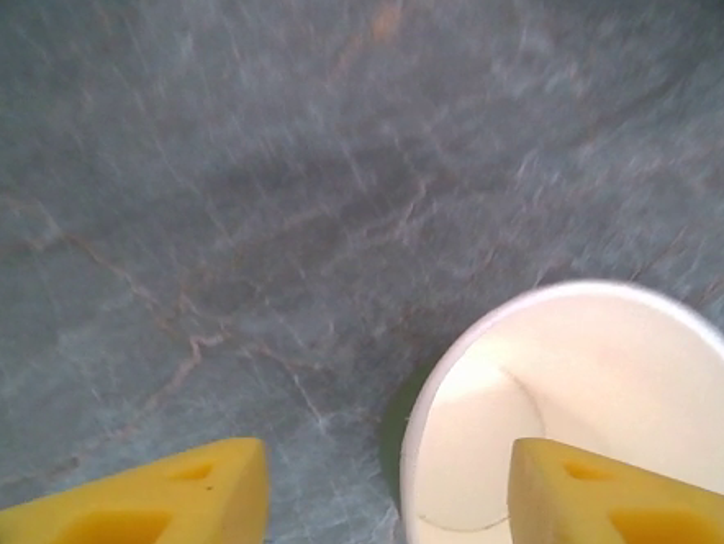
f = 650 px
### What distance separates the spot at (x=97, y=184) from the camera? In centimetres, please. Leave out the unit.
24.1

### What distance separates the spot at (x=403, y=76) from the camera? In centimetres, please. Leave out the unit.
26.4

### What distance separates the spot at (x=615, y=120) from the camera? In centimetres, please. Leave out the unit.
27.4

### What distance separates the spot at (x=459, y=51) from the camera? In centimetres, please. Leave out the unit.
27.0

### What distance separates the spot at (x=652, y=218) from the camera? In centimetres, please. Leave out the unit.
26.9

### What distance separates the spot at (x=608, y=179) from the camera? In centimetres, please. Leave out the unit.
26.9

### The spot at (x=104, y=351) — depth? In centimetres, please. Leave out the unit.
23.2

